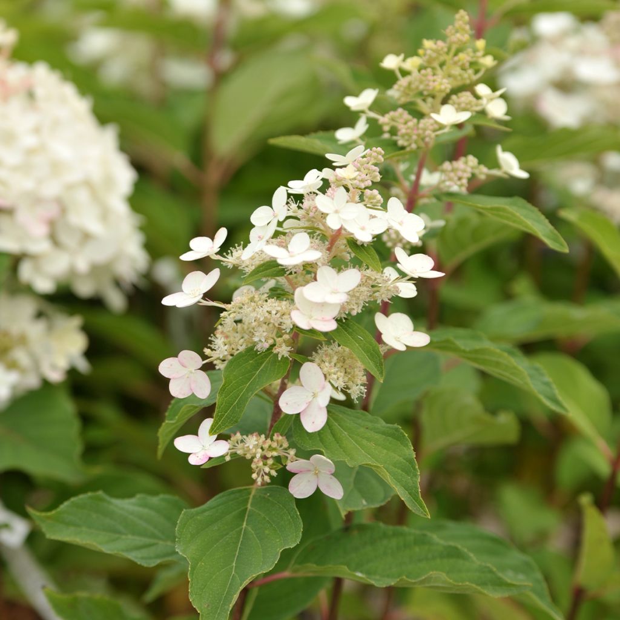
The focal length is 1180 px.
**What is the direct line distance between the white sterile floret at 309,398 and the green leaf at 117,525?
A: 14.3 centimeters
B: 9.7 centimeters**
A

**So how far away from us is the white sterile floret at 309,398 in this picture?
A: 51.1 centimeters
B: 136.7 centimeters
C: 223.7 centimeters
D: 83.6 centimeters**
A

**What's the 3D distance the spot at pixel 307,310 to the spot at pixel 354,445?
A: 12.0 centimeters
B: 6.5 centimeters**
B

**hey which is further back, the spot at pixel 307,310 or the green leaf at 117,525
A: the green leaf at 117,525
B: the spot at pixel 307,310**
A

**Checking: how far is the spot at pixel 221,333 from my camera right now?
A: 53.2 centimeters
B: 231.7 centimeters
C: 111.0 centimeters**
A

